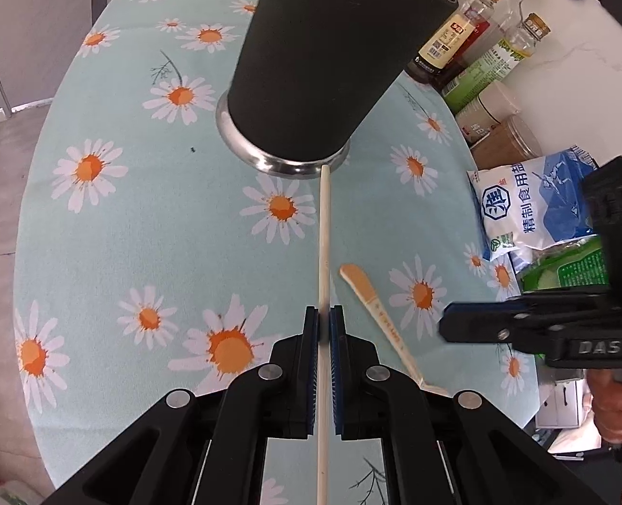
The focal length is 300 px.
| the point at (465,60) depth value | 32.1 centimeters |
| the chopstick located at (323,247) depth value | 13.6 centimeters |
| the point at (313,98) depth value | 15.8 centimeters |
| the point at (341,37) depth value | 11.6 centimeters |
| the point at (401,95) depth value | 32.2 centimeters |
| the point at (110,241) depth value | 15.6 centimeters |
